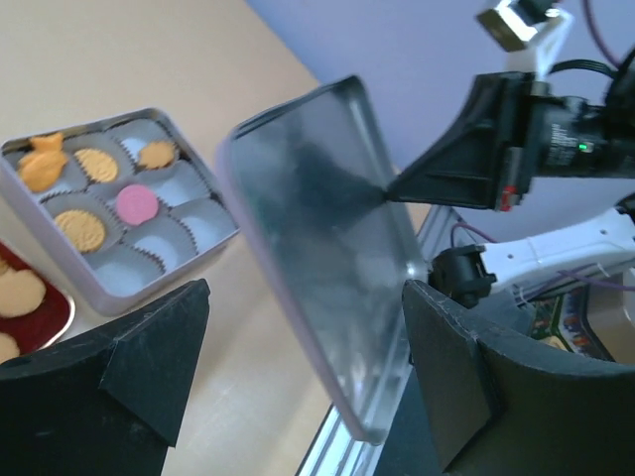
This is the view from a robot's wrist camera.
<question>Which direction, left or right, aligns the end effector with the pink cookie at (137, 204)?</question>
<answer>left</answer>
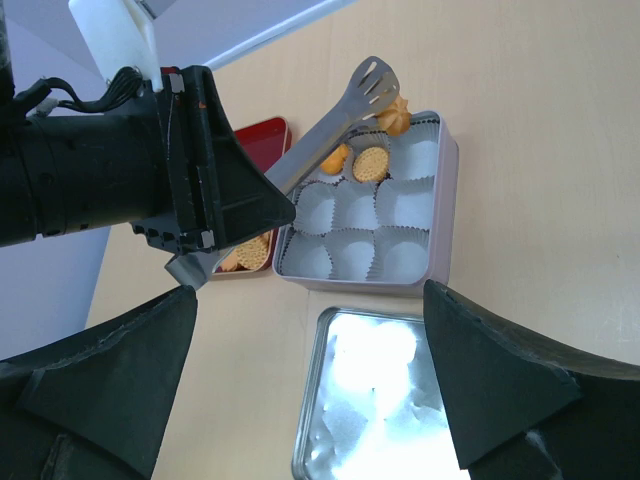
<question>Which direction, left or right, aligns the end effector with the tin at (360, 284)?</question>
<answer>right</answer>
